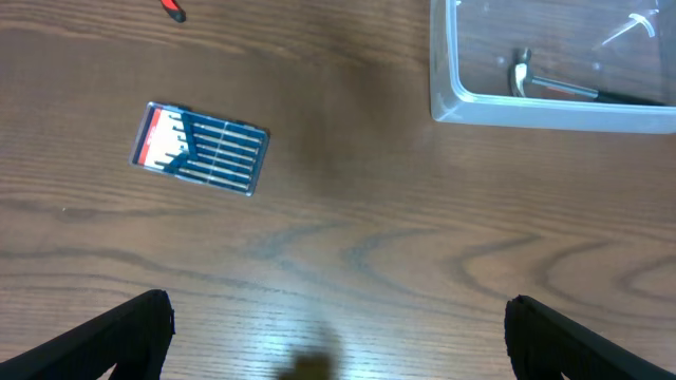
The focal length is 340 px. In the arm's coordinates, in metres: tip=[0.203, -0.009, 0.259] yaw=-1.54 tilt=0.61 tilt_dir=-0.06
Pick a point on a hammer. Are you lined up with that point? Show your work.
Hammer: at (522, 77)
Where the gripper would land if lowered vertically: (321, 260)
Offset right in the image ≈ 0.225 m
Offset up in the image ≈ 0.207 m
Image right, in the arm's axes = (cos(yaw), sin(yaw)) = (cos(-1.54), sin(-1.54)) = (0.031, -1.000)
Image up, in the arm's axes = (-sin(yaw), cos(yaw)) = (1.000, 0.031)
Move = offset right · image right + offset up · image up = 0.225 · (0.031, -1.000) + 0.207 · (1.000, 0.031) = (0.214, -0.219) m
New position = tip + move = (0.203, -0.009) + (0.214, -0.219) = (0.417, -0.228) m
Distance to move = √(0.214² + (-0.219)²) = 0.306 m
Lined up (within 0.02 m)? 0.306 ≥ 0.02, so no
